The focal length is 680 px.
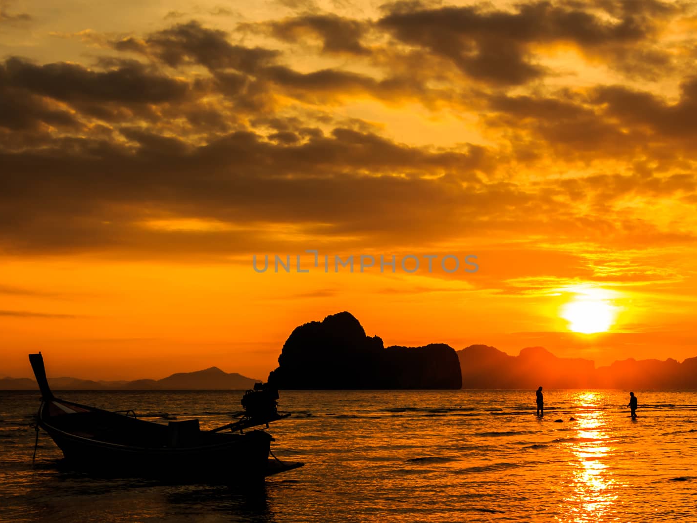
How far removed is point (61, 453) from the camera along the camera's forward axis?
142 ft

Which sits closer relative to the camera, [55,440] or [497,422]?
[55,440]

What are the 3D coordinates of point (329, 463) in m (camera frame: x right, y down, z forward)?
(-0.98, 10.46, 35.12)

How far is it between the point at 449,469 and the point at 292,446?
14.8m

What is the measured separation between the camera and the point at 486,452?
1553 inches

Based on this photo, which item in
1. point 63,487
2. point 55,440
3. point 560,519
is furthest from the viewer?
point 55,440

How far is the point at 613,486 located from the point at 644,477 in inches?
126

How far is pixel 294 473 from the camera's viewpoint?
1241 inches

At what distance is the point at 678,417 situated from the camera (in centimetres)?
7486

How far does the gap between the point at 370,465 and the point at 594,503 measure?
45.2 ft

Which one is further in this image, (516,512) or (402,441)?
(402,441)

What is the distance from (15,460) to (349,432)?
82.0ft

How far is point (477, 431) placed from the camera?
56.1 metres

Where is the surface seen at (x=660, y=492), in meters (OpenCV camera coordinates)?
(11.33, 8.39, 24.38)

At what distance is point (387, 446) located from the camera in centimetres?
4354

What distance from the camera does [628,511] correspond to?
21408mm

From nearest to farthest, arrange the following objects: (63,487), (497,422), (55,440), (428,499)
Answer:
1. (428,499)
2. (63,487)
3. (55,440)
4. (497,422)

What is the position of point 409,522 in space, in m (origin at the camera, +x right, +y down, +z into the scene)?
(1.87, 8.03, 20.88)

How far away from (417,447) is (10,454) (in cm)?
2557

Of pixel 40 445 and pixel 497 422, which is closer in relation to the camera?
pixel 40 445

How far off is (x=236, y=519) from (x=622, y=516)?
39.9ft

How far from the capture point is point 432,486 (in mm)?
27426

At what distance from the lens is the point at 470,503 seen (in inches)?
923
